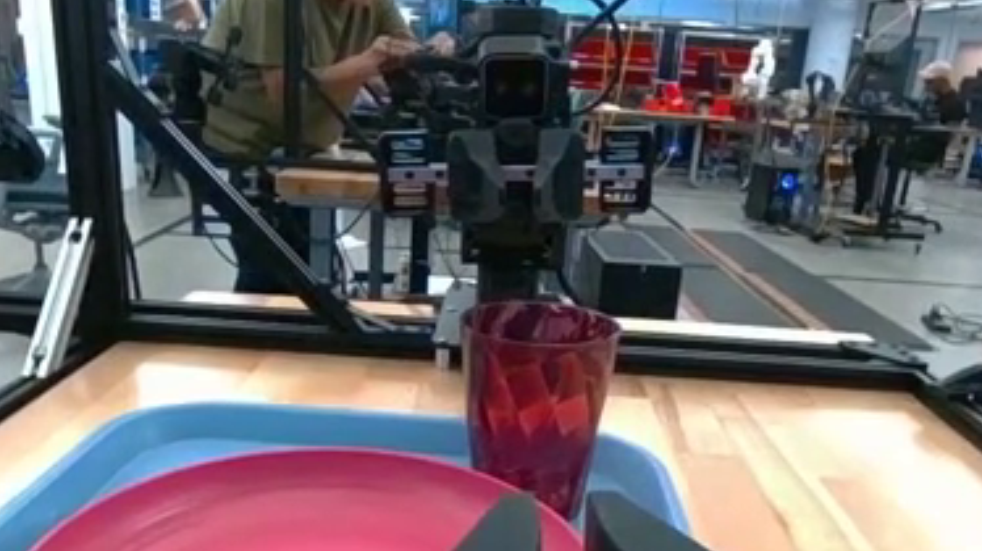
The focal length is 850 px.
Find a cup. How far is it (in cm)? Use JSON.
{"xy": [550, 410], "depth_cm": 44.5}
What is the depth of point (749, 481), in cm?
56.4
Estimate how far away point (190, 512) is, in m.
0.433
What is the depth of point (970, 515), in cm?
53.8
